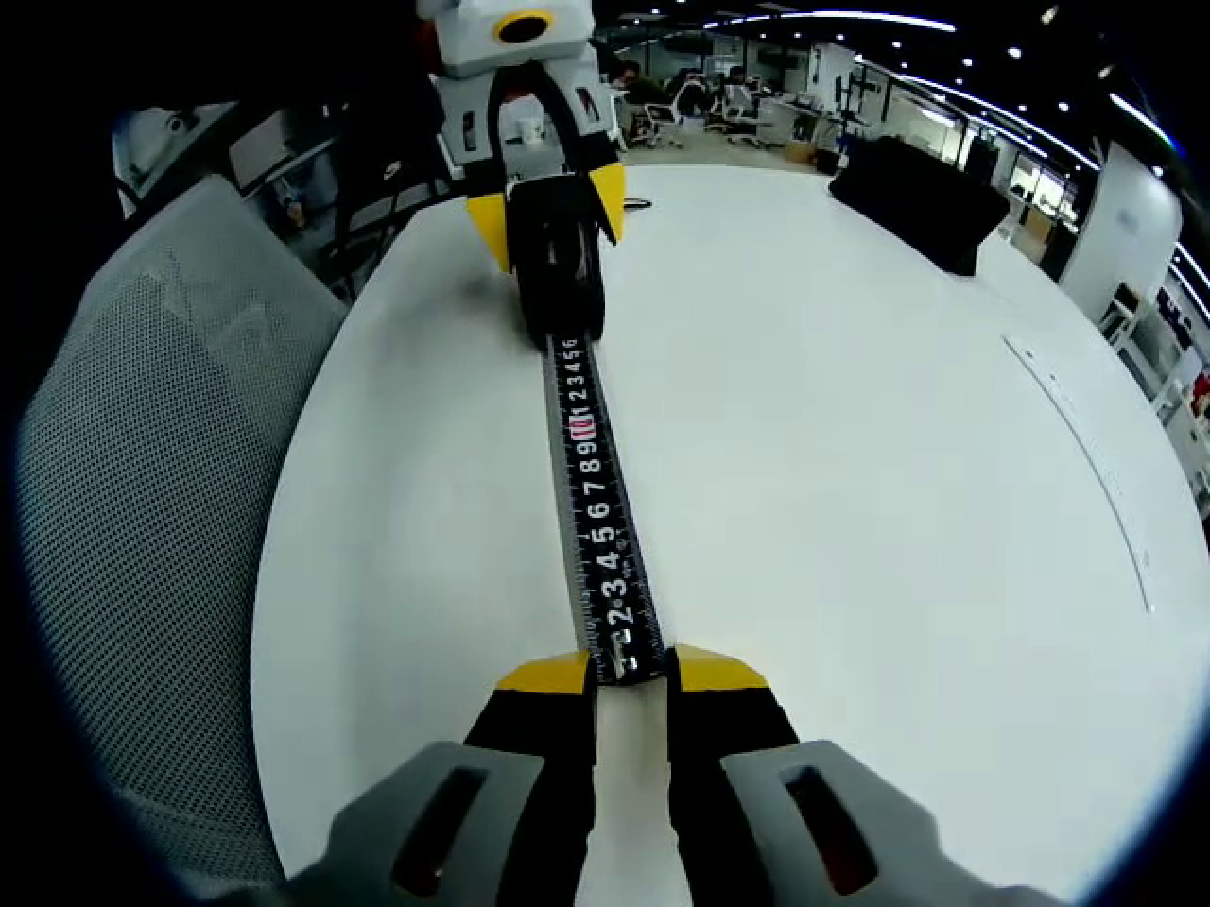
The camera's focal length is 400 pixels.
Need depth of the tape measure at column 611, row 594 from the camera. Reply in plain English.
Measured from the camera, the tape measure at column 611, row 594 is 5 inches away.

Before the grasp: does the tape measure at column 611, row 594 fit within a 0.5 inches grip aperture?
no

